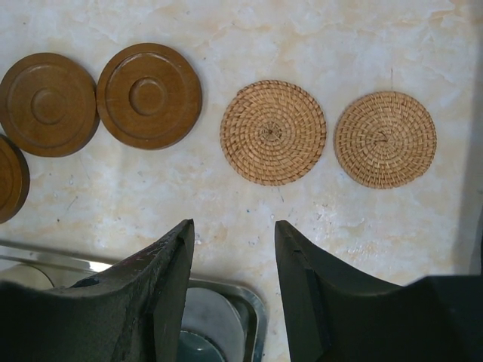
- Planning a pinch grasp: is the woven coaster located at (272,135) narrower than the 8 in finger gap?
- Yes.
